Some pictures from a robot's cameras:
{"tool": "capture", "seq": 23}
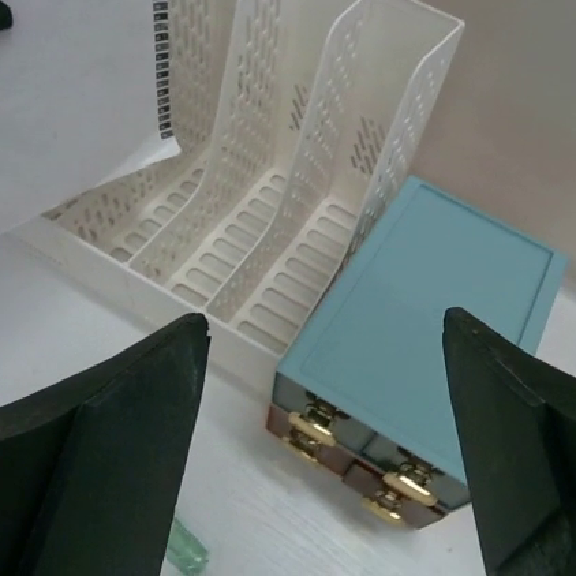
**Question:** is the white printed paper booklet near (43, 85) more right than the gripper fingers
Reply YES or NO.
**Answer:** NO

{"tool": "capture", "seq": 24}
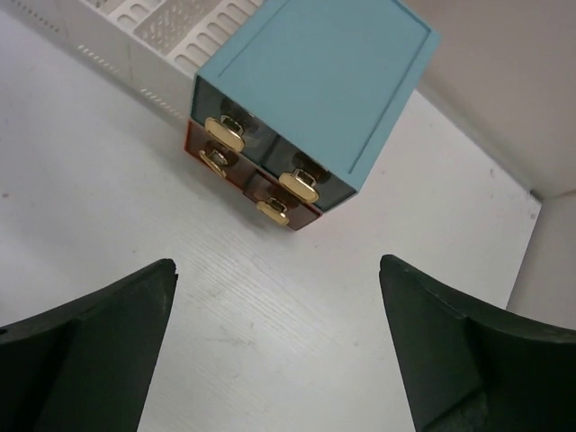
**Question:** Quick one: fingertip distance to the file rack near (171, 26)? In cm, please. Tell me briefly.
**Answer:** About 37.1 cm straight-line.

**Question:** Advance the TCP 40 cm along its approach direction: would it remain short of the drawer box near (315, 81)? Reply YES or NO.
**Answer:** NO

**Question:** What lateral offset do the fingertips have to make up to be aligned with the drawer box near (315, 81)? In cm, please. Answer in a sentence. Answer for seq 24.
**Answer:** That's 2.9 cm to the right.

